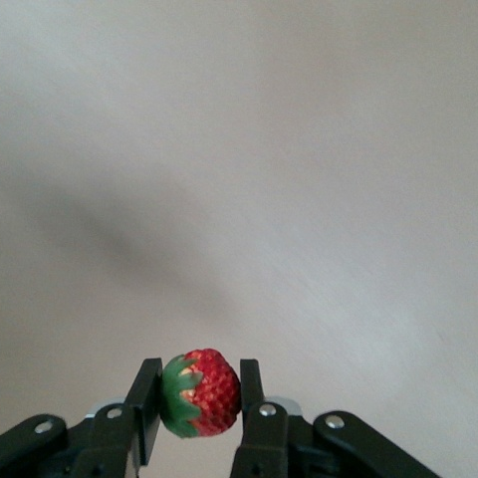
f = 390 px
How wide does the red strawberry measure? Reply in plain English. Close to 0.028 m.
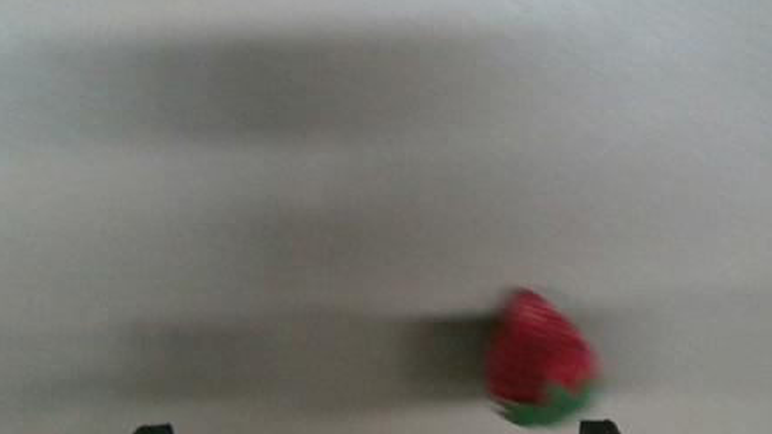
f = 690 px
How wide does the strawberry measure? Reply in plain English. Close to 0.030 m.
